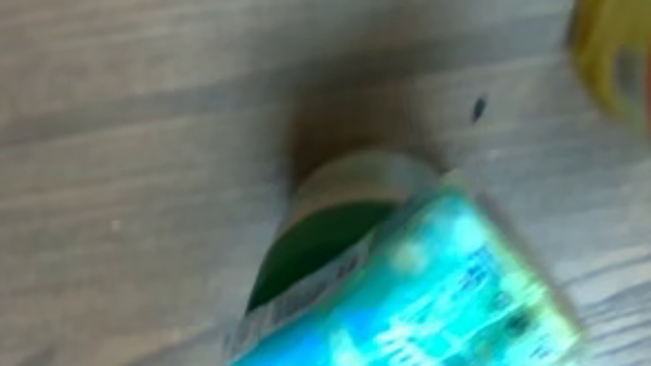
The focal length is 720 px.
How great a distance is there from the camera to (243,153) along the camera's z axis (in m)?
0.267

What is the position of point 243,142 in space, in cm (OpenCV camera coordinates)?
(-2.9, -1.5, 26.6)

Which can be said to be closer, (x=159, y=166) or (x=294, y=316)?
(x=294, y=316)

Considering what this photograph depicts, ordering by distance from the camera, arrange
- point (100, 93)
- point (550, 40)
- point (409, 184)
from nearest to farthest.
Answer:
point (409, 184), point (550, 40), point (100, 93)

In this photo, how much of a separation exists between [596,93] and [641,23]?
51mm

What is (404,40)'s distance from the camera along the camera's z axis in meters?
0.248

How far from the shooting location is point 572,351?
153 millimetres

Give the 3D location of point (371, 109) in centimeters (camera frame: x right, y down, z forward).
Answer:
(1.7, -2.6, 25.7)

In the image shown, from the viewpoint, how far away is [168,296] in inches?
11.37

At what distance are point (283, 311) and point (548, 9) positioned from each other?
142 mm

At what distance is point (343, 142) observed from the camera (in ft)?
0.859

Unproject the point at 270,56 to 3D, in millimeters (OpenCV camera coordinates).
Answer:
(-18, -44, 255)

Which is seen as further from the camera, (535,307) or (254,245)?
(254,245)

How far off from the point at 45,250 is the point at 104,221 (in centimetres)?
2.7

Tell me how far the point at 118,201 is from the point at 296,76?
0.275 feet

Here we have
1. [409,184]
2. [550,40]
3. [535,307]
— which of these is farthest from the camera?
[550,40]

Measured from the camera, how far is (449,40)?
24.6 cm

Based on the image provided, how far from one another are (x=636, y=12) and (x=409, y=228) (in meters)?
0.088

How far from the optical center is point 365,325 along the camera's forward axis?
0.154m

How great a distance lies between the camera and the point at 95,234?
0.931 ft

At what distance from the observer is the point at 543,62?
9.62 inches

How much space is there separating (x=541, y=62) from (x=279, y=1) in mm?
93
